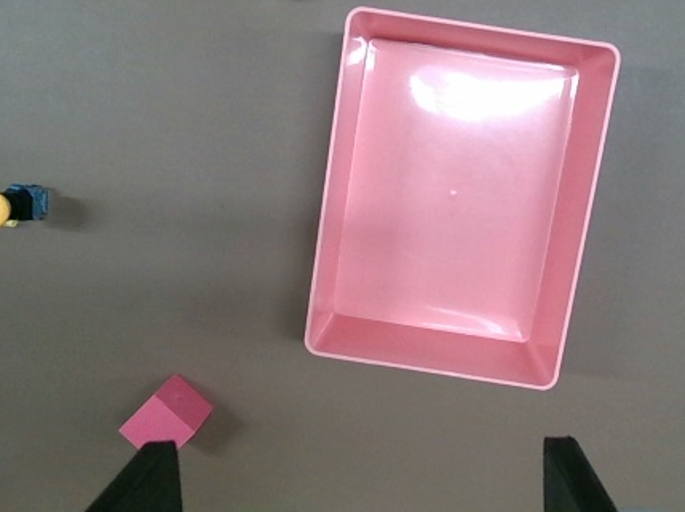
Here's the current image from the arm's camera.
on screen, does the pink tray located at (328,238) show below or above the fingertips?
above
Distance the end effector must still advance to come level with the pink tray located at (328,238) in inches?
17.4
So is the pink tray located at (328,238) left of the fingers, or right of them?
left
